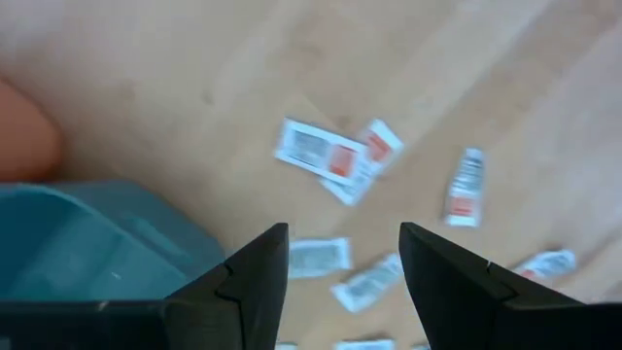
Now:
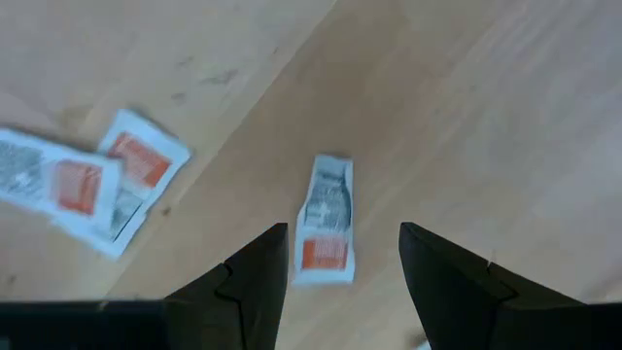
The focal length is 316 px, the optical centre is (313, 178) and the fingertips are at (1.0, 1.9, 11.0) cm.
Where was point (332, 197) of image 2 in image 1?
[472, 171]
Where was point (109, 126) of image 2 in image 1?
[364, 127]
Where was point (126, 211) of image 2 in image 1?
[363, 176]
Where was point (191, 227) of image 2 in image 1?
[394, 188]
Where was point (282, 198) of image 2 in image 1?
[444, 171]
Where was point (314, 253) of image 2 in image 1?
[457, 205]
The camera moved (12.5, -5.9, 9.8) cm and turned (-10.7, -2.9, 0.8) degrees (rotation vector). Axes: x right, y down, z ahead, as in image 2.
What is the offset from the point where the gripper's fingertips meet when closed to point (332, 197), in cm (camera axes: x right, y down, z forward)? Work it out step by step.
Same point in image 1: (472, 171)
Lens distortion: small
Corrected for the turn = (472, 171) rotated by (10.7, 2.9, -0.8) degrees = (496, 107)
Shift in x = 496 - 332 = 164 px
Pixels from centre = 496 - 313 = 183 px
Depth = (focal length * move right - pixels from centre * move ahead) / shift = (316 * 12.5 - 183 * 9.8) / 164 = (3950 - 1793.4) / 164 = 2156.6 / 164 = 13.1 cm
Right of the camera = (x - centre x) * depth / focal length = (332 - 313) * 13.1 / 316 = 0.8 cm
Down from the camera = (y - centre y) * depth / focal length = (197 - 178) * 13.1 / 316 = 0.8 cm
From the fingertips = (right, down, depth) - fingertips = (0.8, 0.8, 13.1) - (1.0, 1.9, 11.0) = (-0.2, -1.1, 2.1) cm
Would closing now pinch that exact spot? no
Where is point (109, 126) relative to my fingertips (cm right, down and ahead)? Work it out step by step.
Same point in image 1: (364, 127)
Lens distortion: small
Corrected for the turn = (364, 127) rotated by (10.7, 2.9, -0.8) degrees = (382, 62)
Shift in x = 382 - 109 = 273 px
Pixels from centre = 382 - 313 = 69 px
Depth = (focal length * move right - pixels from centre * move ahead) / shift = (316 * 12.5 - 69 * 9.8) / 273 = (3950 - 676.2) / 273 = 3273.8 / 273 = 12.0 cm
Right of the camera ~ -7.9 cm
Down from the camera ~ -2.0 cm
From the fingertips = (right, down, depth) - fingertips = (-7.9, -2.0, 12.0) - (1.0, 1.9, 11.0) = (-8.9, -3.9, 1.0) cm
Would closing now pinch that exact spot? no
